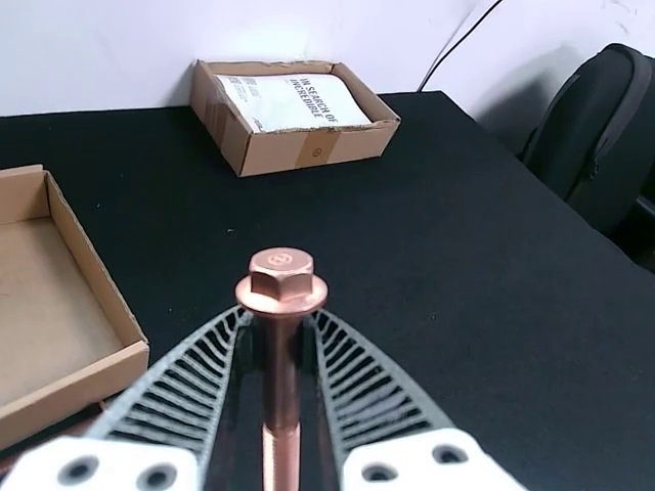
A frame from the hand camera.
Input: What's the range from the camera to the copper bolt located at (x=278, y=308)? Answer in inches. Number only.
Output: 4.4
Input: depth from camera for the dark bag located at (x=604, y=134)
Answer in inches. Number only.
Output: 27.7
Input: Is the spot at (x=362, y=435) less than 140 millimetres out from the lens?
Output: yes
